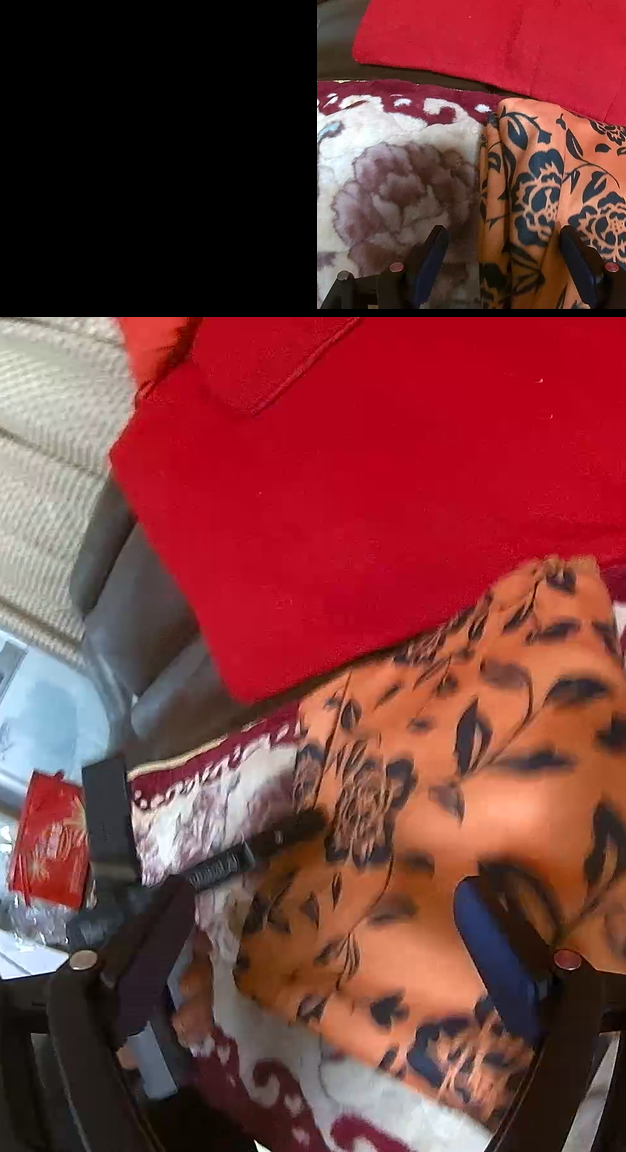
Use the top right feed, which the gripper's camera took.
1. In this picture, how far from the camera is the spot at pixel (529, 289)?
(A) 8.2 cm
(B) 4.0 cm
A
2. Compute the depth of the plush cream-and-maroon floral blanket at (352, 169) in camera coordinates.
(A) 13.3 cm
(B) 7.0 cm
A
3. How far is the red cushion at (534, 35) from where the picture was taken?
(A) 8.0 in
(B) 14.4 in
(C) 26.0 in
A
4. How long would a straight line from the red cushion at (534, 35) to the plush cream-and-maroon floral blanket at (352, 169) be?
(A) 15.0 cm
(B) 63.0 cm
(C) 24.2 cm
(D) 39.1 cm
C
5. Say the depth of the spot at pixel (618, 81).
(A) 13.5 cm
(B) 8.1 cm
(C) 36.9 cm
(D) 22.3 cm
D
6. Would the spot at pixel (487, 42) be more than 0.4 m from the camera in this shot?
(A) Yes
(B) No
B
